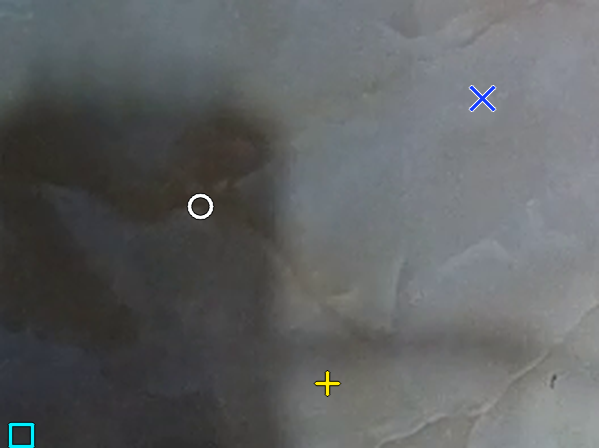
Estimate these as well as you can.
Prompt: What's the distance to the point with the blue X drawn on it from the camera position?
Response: approximately 4 inches

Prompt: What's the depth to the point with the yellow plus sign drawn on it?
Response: approximately 4 inches

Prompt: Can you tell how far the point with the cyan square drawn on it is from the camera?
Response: approximately 4 inches

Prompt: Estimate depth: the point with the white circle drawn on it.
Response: approximately 4 inches

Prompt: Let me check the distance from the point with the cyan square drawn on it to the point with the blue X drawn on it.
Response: approximately 3 inches

